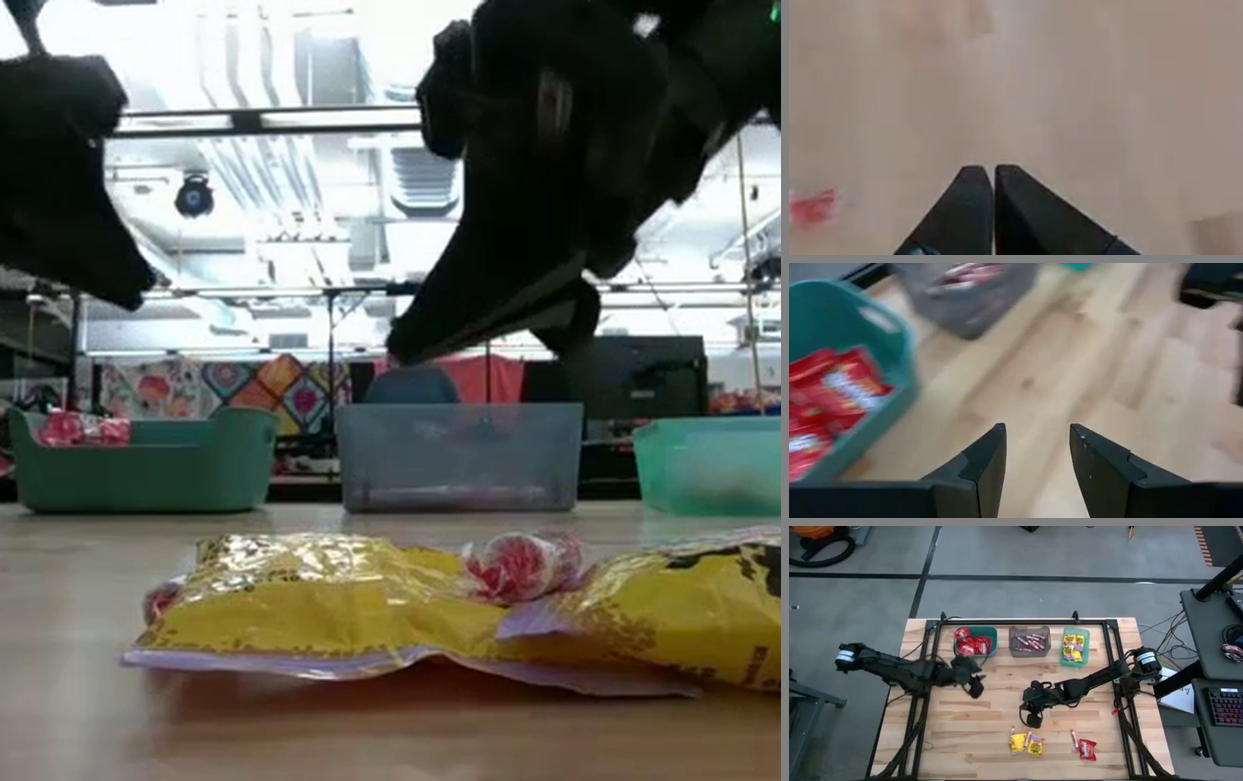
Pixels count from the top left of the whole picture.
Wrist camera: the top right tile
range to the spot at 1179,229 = 177mm.
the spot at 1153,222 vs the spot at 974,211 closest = The spot at 974,211.
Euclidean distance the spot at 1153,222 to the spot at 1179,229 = 8mm.
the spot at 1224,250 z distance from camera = 174mm.
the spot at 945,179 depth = 191mm.
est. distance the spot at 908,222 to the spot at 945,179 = 18mm.
